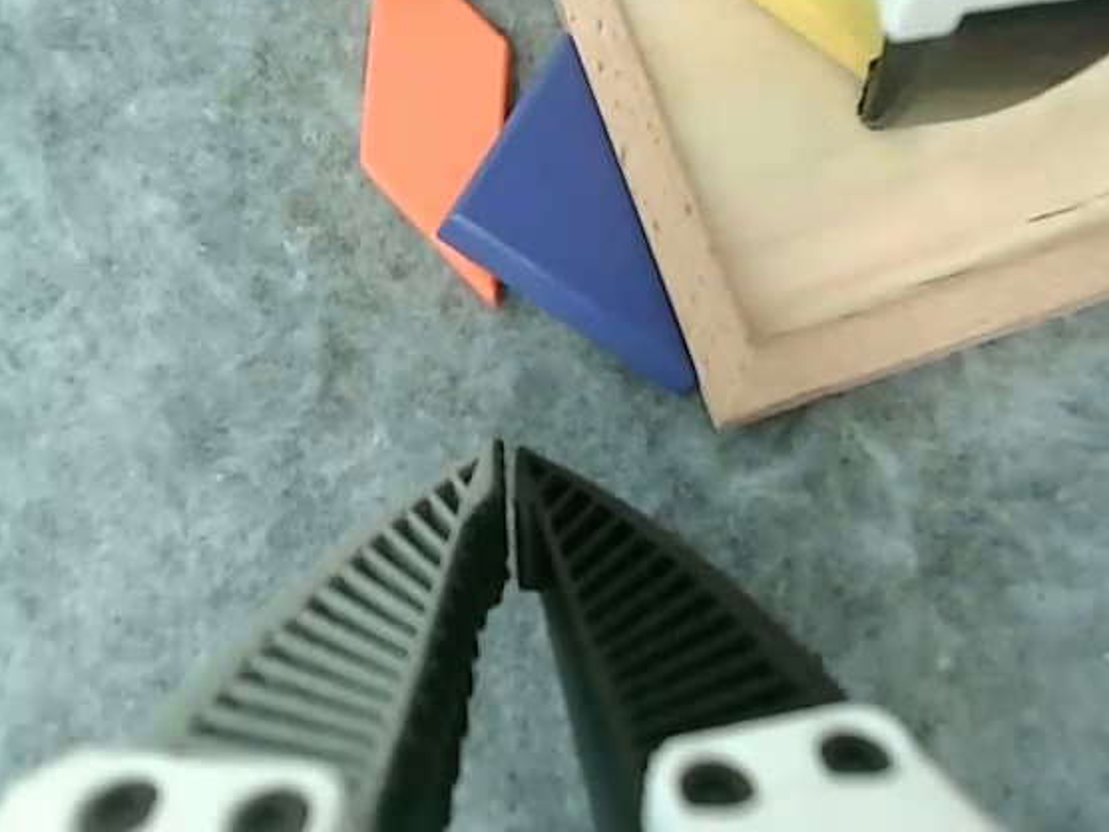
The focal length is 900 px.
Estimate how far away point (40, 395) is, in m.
0.143
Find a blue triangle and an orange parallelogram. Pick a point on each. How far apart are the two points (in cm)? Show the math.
Blue triangle: pixel (560, 215), depth ≈ 13.5 cm
Orange parallelogram: pixel (433, 88), depth ≈ 14.9 cm
Gap across the image ≈ 3.1 cm
Depth gap = 14.9 - 13.5 = 1.4 cm
Straight-line distance = √(gap across the image² + depth gap²) = √(3.1² + 1.4²) = 3.4 cm
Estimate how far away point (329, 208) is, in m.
0.147
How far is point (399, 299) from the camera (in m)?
0.143
